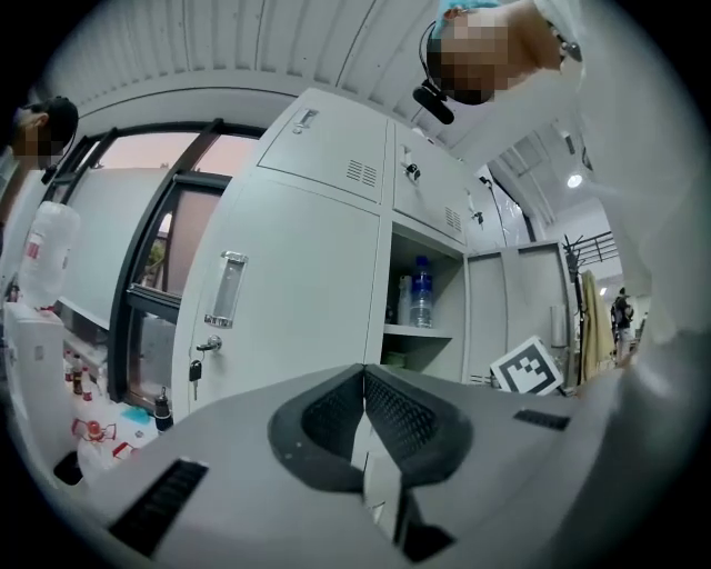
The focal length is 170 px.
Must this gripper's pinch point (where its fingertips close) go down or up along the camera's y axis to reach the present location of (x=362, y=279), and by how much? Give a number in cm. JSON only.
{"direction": "up", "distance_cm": 6.0}

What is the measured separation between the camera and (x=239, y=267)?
21.2 cm

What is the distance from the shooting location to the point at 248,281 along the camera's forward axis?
0.702 ft

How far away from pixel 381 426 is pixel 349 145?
495 mm

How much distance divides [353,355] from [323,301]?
0.097m

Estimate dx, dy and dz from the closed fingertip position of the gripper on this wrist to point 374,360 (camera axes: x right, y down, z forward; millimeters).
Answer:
(21, 75, 153)

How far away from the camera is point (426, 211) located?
1.262ft

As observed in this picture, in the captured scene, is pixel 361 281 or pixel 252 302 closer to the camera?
pixel 252 302

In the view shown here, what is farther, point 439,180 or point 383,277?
point 439,180

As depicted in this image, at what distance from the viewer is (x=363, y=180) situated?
330 mm

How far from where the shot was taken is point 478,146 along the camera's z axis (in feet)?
3.375

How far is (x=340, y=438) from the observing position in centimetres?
6.9

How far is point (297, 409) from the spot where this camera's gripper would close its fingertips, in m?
0.065

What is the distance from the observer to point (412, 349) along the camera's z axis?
545mm

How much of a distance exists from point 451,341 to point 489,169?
183.90 inches

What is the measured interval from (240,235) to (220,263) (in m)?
0.053

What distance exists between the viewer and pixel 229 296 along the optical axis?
200 mm

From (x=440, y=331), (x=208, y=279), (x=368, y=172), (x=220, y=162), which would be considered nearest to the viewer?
(x=208, y=279)

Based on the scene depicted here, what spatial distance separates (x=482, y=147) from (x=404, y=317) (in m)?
1.647

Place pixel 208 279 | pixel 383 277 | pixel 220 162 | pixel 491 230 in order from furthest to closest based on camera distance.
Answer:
pixel 220 162 > pixel 491 230 > pixel 383 277 > pixel 208 279

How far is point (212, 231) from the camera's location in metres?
0.203

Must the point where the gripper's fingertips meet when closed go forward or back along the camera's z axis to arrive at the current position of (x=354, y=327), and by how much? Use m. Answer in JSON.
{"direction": "forward", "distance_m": 0.152}

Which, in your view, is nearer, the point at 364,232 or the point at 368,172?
the point at 364,232

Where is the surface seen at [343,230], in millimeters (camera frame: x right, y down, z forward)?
(-24, -93, 288)

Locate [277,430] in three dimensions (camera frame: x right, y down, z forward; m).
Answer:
(-0.026, 0.049, 0.042)

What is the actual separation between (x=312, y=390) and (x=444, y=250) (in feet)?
1.465

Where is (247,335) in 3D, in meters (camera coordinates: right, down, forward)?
(-0.151, 0.071, 0.201)
